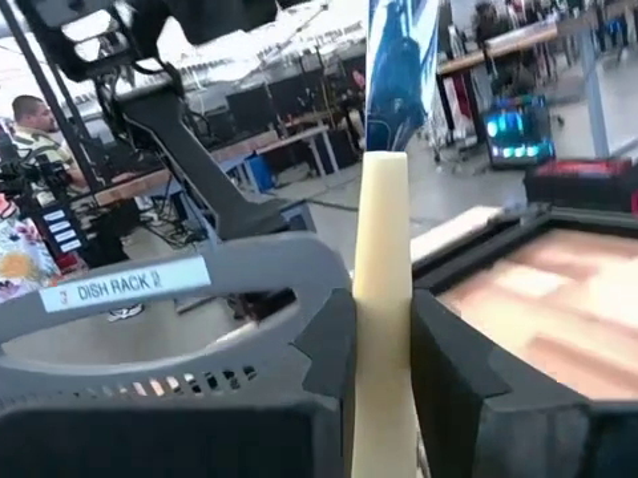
**Could you figure out which of the surface at (601, 310) and the surface at (0, 169) is farther away? Reply in plain English.**
The surface at (0, 169) is the farther one.

**What is the distance between the camera and the surface at (221, 328)? Reply in plain English.**
The depth is 2.39 m.

**Please determine how far apart the surface at (601, 310) and the surface at (500, 429) are. Reply in plain English.**
Somewhere around 0.38 m.

**The surface at (500, 429) — depth? Reply in plain English.**
Close to 0.05 m.

**From where this photo was taken, how far away is the surface at (246, 211)? Reply in plain English.**
Close to 0.41 m.

